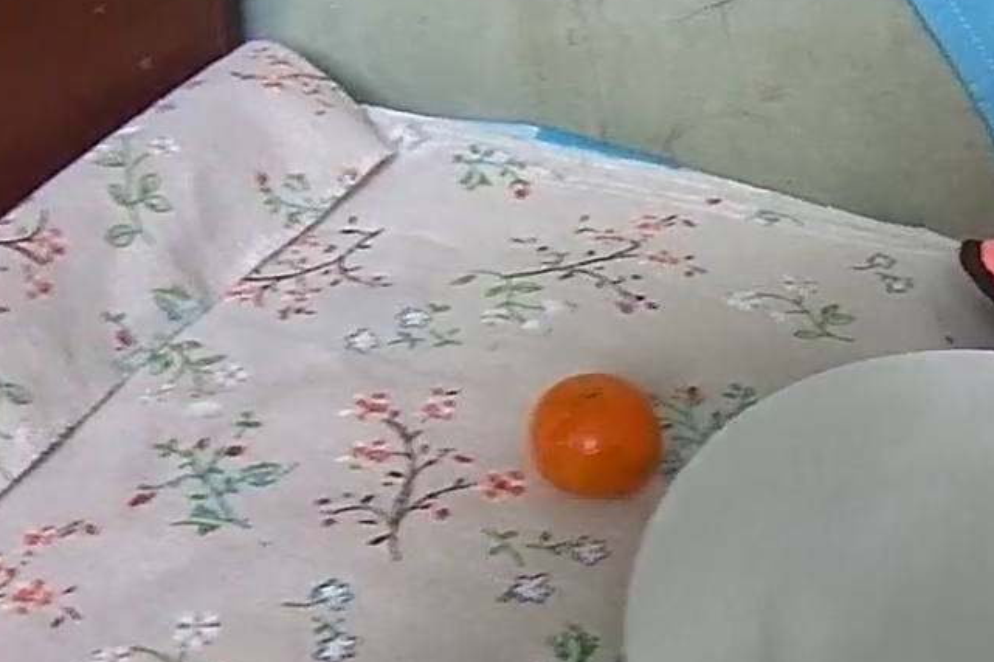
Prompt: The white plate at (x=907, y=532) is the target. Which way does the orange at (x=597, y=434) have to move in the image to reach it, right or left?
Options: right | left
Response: right

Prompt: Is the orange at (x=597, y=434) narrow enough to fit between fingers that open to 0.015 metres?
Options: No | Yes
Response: No

